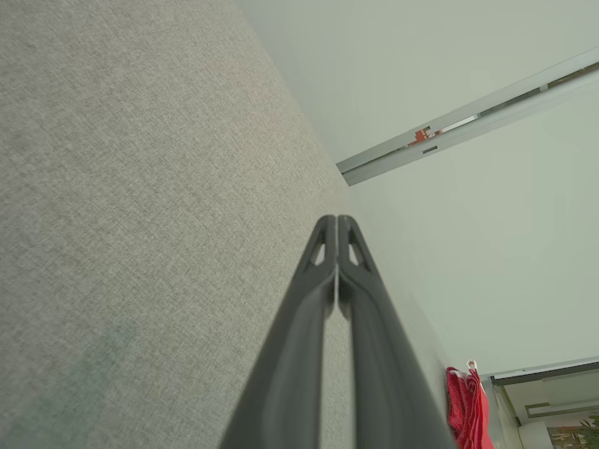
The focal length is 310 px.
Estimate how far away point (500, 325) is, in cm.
102.3
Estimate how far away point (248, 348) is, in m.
0.197
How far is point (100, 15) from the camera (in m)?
0.184
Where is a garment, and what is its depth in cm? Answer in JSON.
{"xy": [467, 404], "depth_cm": 49.7}
